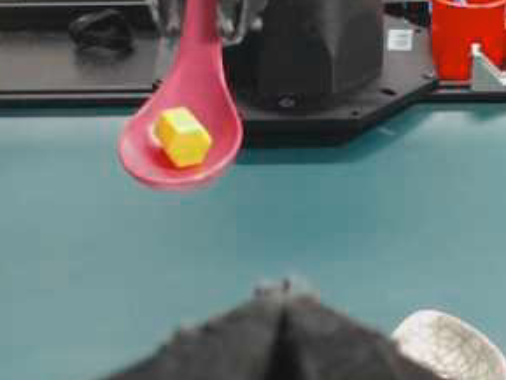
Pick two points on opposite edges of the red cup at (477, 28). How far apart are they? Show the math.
Real span ≈ 5.5 cm
Endpoints: (431, 28), (505, 28)
Span in pixels = 505 − 431 = 74 px
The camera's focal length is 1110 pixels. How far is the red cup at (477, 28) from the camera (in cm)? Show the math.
Distance from the camera = focal length × real span / span in pixels = 1110 × 5.5 / 74 = 82.5 cm
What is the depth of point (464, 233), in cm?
66.9
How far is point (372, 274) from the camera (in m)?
0.64
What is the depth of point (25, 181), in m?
0.73
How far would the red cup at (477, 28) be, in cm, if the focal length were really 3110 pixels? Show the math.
Distance from the camera = focal length × real span / span in pixels = 3110 × 5.5 / 74 = 231.1 cm
